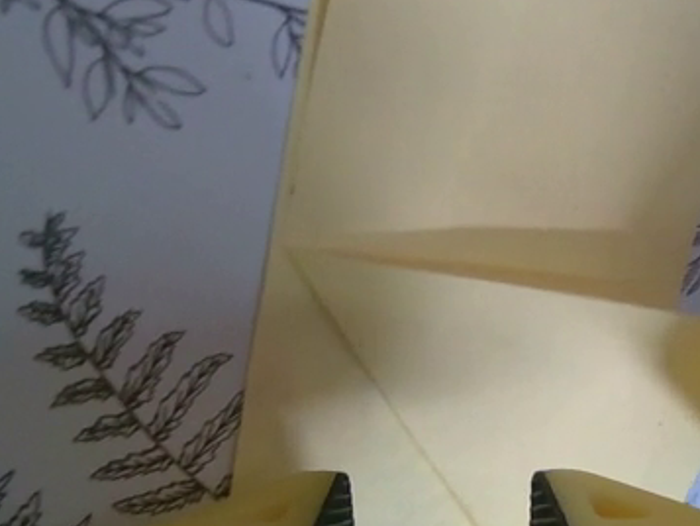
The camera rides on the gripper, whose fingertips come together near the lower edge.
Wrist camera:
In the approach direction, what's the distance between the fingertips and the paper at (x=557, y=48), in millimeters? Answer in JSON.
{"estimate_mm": 43}
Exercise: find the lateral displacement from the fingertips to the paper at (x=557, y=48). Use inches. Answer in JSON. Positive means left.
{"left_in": -0.7}
